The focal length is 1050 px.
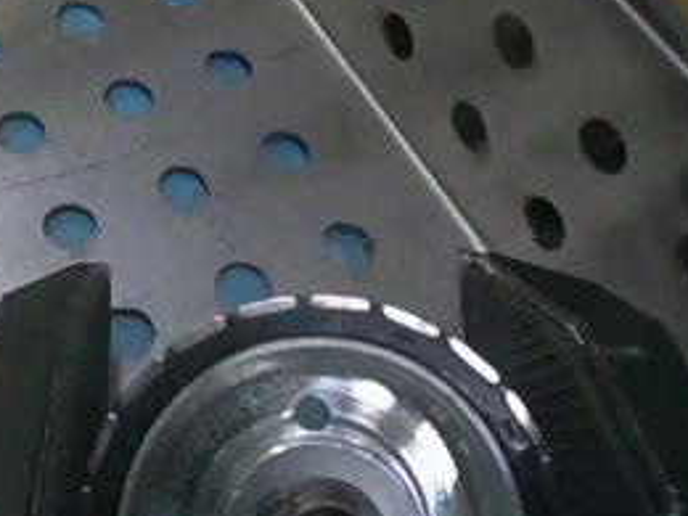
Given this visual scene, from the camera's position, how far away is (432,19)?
13.7 centimetres

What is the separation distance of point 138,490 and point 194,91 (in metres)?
0.074

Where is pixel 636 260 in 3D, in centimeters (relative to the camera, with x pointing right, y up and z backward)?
(3.0, 0.0, -11.4)

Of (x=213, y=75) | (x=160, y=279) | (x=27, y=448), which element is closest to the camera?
(x=27, y=448)

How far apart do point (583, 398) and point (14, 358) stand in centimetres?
4.6

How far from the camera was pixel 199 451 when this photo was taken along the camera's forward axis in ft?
0.276

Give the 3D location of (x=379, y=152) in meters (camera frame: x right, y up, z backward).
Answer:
(0.004, 0.015, -0.146)

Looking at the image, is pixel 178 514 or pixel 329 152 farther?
pixel 329 152

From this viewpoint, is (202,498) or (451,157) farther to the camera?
(451,157)

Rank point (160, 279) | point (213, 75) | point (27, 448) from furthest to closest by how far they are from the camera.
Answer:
point (213, 75) > point (160, 279) > point (27, 448)

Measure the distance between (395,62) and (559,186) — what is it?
0.032 metres

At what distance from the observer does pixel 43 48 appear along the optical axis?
0.459ft

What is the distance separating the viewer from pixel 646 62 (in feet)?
0.360

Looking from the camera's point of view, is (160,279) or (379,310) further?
(160,279)

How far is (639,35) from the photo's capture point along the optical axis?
110mm

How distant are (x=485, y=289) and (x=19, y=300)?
51mm

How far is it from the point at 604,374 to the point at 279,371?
0.025m

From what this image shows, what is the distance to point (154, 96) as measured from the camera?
14.1cm

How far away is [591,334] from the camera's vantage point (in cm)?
9.0

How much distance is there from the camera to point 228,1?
0.503 feet

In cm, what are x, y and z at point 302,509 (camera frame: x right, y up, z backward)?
(-0.3, -2.0, -8.2)

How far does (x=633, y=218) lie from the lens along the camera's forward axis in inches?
4.47

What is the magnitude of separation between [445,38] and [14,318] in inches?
2.68
